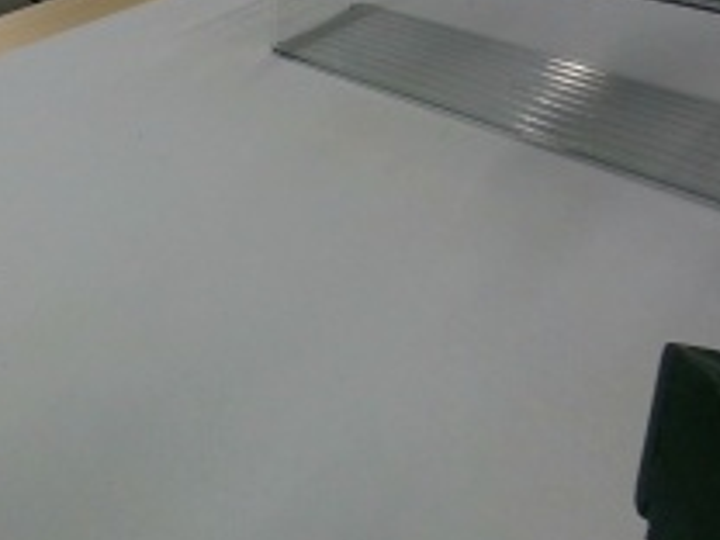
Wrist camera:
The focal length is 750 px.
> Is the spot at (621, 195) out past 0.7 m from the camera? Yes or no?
no
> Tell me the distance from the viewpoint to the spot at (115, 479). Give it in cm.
19.5
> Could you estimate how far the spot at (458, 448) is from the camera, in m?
0.224
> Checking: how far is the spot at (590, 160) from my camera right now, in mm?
363
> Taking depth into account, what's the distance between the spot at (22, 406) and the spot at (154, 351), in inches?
1.8
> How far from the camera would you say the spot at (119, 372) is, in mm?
226
